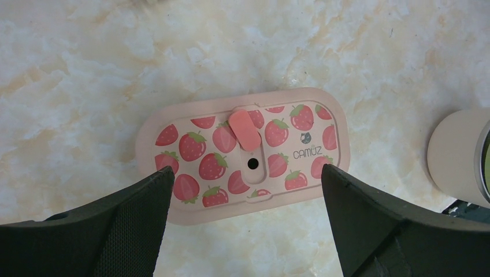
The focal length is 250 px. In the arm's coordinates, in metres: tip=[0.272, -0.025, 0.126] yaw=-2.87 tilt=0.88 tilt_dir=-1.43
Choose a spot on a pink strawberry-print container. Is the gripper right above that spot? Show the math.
Pink strawberry-print container: at (233, 182)
Where the gripper would land: (237, 161)
Offset right in the image ≈ -0.004 m
Offset up in the image ≈ -0.018 m
Image right, in the arm's axes = (cos(yaw), sin(yaw)) = (cos(-2.87), sin(-2.87)) = (-0.963, -0.268)
Image up, in the arm's axes = (-sin(yaw), cos(yaw)) = (0.268, -0.963)
Move = offset right * image right + offset up * image up = -0.004 * (-0.963, -0.268) + (-0.018) * (0.268, -0.963) = (-0.001, 0.018) m
New position = tip + move = (0.272, -0.025) + (-0.001, 0.018) = (0.271, -0.007) m
Distance to move = sqrt((-0.001)^2 + 0.018^2) = 0.018 m
Lined up (within 0.02 m)? 0.018 < 0.02, so yes
